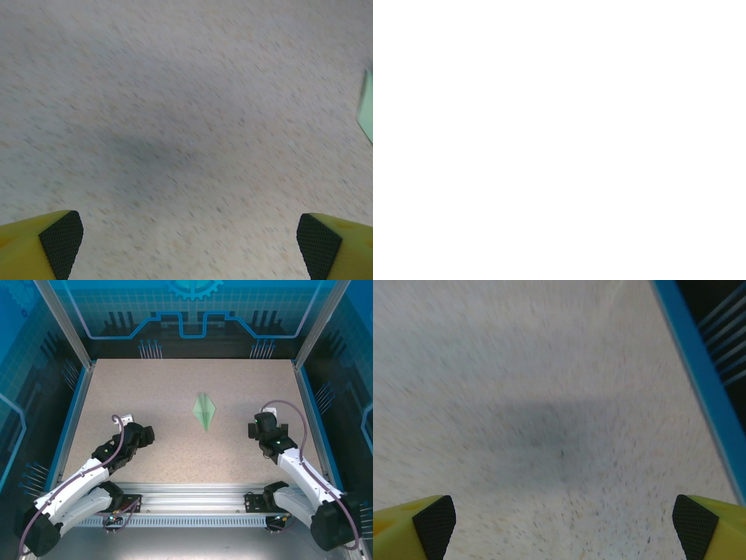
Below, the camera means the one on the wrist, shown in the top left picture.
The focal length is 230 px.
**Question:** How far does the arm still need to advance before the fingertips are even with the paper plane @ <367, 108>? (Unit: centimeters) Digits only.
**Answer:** 23.2

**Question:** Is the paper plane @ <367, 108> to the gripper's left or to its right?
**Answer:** right

